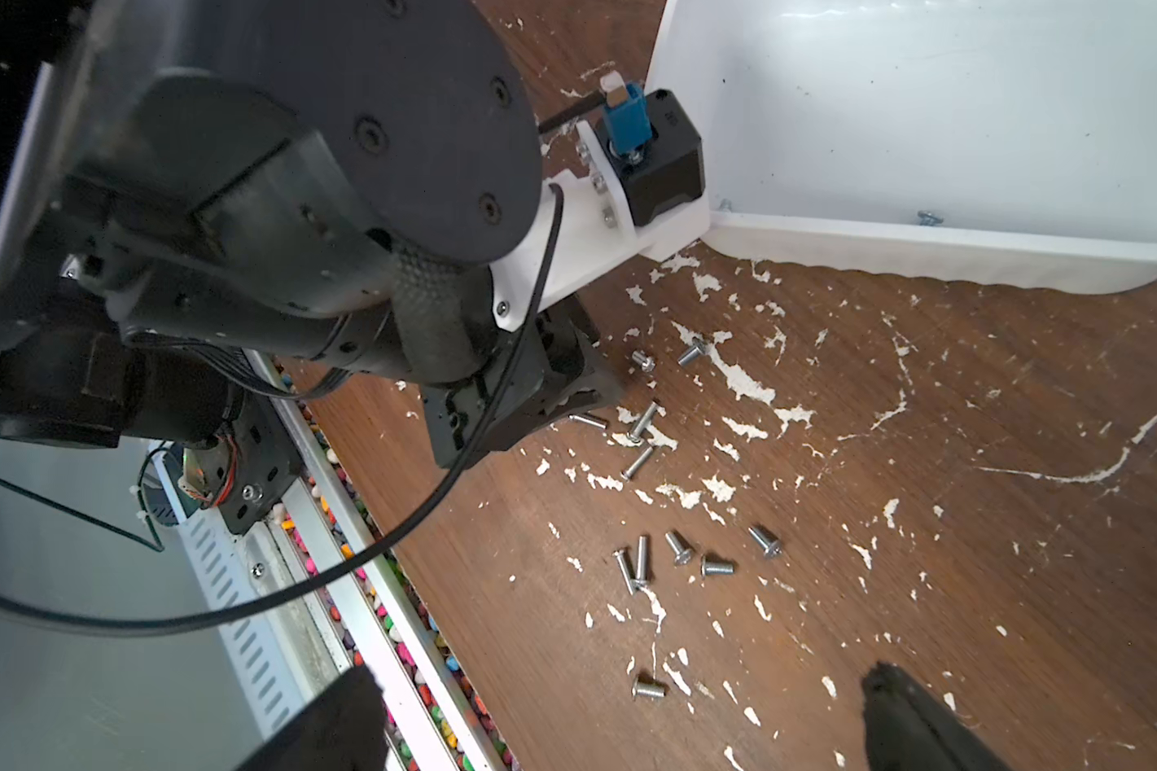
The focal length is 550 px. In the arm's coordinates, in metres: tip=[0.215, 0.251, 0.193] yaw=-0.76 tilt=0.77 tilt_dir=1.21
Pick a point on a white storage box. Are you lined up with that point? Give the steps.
White storage box: at (1093, 86)
Where the gripper would land if it went straight down: (753, 595)
Error right in the image: about 0.164 m
Error up in the image: about 0.215 m
Image right, in the arm's axes = (cos(yaw), sin(yaw)) = (cos(-0.76), sin(-0.76)) = (0.725, -0.689)
Image up, in the arm's axes = (-sin(yaw), cos(yaw)) = (0.689, 0.725)
Move = error right * image right + error up * image up = 0.164 * (0.725, -0.689) + 0.215 * (0.689, 0.725) = (0.267, 0.043) m
New position = tip + move = (0.215, 0.251) + (0.267, 0.043) = (0.482, 0.294) m
Length of the move = sqrt(0.267^2 + 0.043^2) = 0.270 m
Lined up (within 0.02 m)? 0.270 >= 0.02, so no
